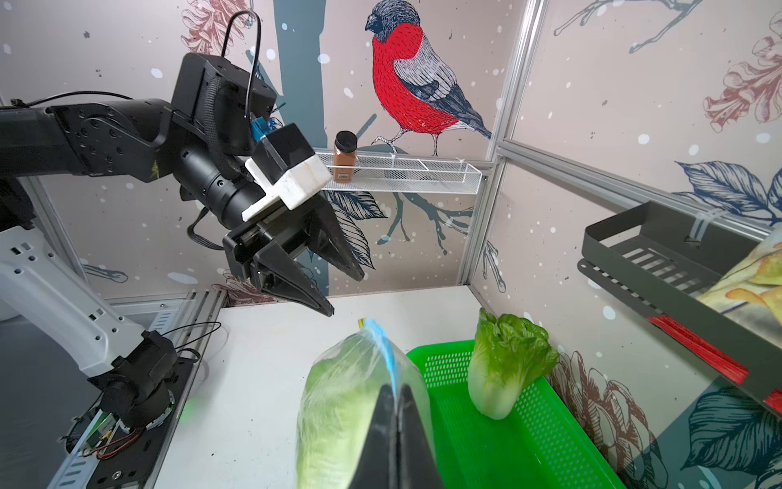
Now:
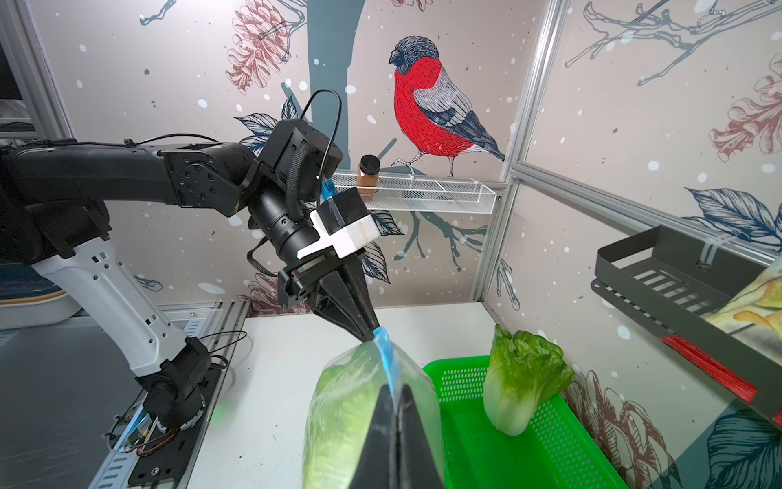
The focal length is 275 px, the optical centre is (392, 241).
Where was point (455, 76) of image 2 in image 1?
[438, 46]
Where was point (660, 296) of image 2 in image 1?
[649, 275]
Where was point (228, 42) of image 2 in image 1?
[181, 3]
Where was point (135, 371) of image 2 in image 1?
[84, 371]
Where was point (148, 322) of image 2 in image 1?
[93, 317]
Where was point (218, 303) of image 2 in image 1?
[191, 294]
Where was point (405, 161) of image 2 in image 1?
[386, 139]
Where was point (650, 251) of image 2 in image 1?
[638, 228]
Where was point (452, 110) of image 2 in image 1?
[435, 83]
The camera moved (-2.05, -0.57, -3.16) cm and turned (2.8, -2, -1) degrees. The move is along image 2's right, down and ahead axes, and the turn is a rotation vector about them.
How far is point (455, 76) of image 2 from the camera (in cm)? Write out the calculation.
Same point in image 1: (438, 46)
Lens distortion: small, but non-square pixels can throw off triangulation
Depth ≈ 66.7 cm
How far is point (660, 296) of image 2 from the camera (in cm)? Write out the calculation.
Same point in image 1: (649, 275)
Lens distortion: small
Without the rotation = (649, 275) rotated by (-2.8, 2, 1) degrees = (669, 295)
Disparity in x = 669 − 660 = 9 px, too small to triangulate
Depth ≈ 31.9 cm
